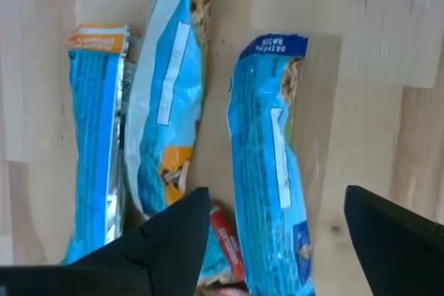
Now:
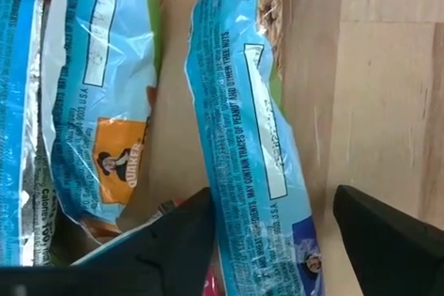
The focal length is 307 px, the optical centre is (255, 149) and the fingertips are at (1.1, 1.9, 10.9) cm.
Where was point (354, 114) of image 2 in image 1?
[344, 147]
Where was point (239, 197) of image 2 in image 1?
[259, 206]
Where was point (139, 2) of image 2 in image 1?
[195, 65]
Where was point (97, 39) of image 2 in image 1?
[166, 92]
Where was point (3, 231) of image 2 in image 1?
[93, 222]
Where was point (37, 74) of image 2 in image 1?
[120, 114]
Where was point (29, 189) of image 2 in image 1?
[113, 194]
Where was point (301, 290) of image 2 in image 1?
[295, 269]
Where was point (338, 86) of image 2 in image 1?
[333, 127]
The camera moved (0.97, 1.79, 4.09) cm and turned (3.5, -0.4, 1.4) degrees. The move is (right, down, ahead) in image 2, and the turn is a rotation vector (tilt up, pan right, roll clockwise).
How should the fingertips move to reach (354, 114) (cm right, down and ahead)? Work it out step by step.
Same point in image 1: (344, 147)
Lens distortion: small
With the camera's turn undone = (344, 147) rotated by (-3.5, 0.4, -1.4) degrees = (347, 164)
Parallax in y = 164 − 114 = 50 px
Pixels from centre = 164 − 149 = 15 px
Depth = (focal length × move down − pixels from centre × move ahead) ÷ parallax = (307 × 1.79 − 15 × 4.09) ÷ 50 = (549.53 − 61.35) ÷ 50 = 488.18 ÷ 50 = 9.8 cm
Right of the camera = (x − centre x) × depth ÷ focal length = (354 − 255) × 9.8 ÷ 307 = 3.2 cm
Down from the camera = (y − centre y) × depth ÷ focal length = (114 − 149) × 9.8 ÷ 307 = -1.1 cm
From the fingertips = (right, down, depth) − fingertips = (3.2, -1.1, 9.8) − (1.1, 1.9, 10.9) = (2.1, -3.0, -1.1) cm
Would the fingertips close on that exact spot? no
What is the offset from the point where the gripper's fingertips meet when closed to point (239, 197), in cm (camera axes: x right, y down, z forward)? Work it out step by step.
Same point in image 1: (259, 206)
Lens distortion: small
With the camera's turn undone = (259, 206) rotated by (-3.5, 0.4, -1.4) degrees = (263, 226)
Parallax in y = 226 − 197 = 29 px
Pixels from centre = 226 − 149 = 77 px
Depth = (focal length × move down − pixels from centre × move ahead) ÷ parallax = (307 × 1.79 − 77 × 4.09) ÷ 29 = (549.53 − 314.93) ÷ 29 = 234.6 ÷ 29 = 8.1 cm
Right of the camera = (x − centre x) × depth ÷ focal length = (239 − 255) × 8.1 ÷ 307 = -0.4 cm
Down from the camera = (y − centre y) × depth ÷ focal length = (197 − 149) × 8.1 ÷ 307 = 1.3 cm
From the fingertips = (right, down, depth) − fingertips = (-0.4, 1.3, 8.1) − (1.1, 1.9, 10.9) = (-1.5, -0.6, -2.8) cm
Would the fingertips close on that exact spot? maybe
